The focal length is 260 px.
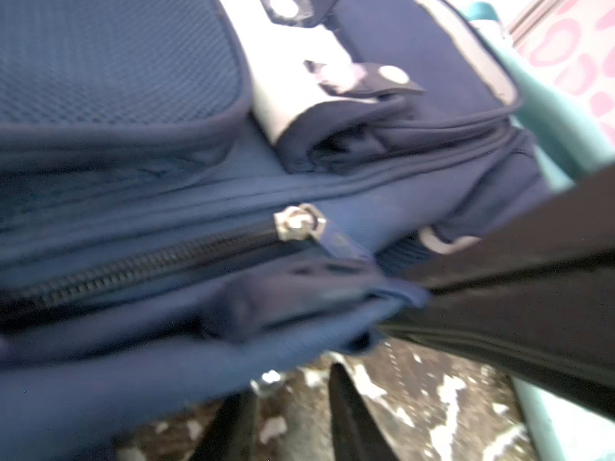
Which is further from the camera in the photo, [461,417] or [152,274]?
[461,417]

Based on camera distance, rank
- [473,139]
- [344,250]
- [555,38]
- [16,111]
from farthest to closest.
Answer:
1. [555,38]
2. [473,139]
3. [344,250]
4. [16,111]

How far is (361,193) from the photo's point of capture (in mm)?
99

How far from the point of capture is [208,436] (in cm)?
6.1

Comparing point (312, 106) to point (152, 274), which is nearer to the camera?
point (152, 274)

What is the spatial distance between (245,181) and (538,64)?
2.320ft

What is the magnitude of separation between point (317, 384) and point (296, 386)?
0.010 metres

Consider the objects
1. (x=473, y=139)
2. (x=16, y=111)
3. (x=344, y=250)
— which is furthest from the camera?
(x=473, y=139)

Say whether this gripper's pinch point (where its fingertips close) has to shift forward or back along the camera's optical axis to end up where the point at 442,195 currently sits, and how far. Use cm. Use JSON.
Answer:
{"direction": "forward", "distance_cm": 2.3}

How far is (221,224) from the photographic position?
0.225 feet

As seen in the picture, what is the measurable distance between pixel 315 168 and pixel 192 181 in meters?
0.042

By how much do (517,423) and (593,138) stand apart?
239 mm

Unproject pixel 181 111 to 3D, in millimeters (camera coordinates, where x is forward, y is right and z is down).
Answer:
(62, -31, -27)

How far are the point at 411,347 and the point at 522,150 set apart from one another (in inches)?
4.77

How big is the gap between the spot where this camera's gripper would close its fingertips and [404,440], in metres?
0.074

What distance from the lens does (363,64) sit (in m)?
0.113

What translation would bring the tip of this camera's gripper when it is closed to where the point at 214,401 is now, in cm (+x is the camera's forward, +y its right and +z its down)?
(0.6, -3.0, 1.2)

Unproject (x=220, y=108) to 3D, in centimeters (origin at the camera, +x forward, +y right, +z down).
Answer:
(6.9, -2.4, -3.1)

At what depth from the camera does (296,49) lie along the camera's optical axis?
10.5cm

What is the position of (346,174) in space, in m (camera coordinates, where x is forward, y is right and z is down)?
(0.097, 0.014, -0.019)

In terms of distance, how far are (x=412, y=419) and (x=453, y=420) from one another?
0.027 m

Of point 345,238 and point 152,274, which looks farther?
point 345,238

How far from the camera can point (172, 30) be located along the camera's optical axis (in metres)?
0.073

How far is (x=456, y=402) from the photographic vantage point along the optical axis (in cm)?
14.6

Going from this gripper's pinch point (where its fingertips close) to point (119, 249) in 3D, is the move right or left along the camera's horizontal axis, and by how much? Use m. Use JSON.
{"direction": "left", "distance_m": 0.037}

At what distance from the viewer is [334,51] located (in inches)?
4.57

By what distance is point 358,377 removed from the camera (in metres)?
0.128
